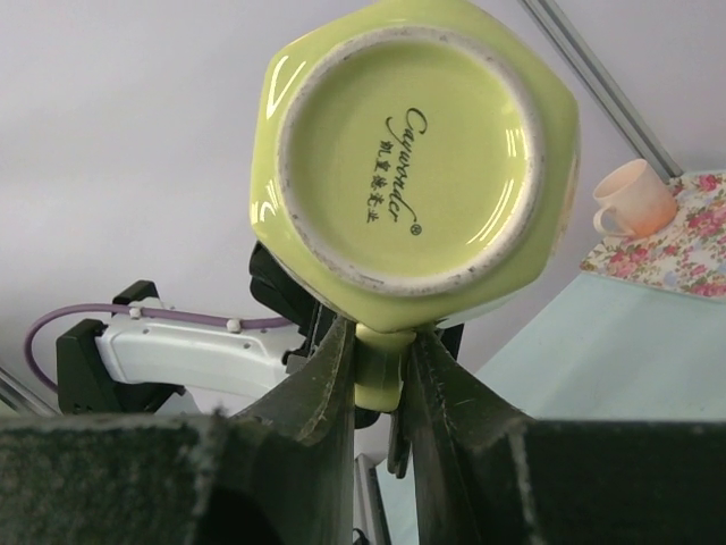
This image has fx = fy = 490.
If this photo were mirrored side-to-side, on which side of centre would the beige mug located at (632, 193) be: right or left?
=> left
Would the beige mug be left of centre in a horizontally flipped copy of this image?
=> yes
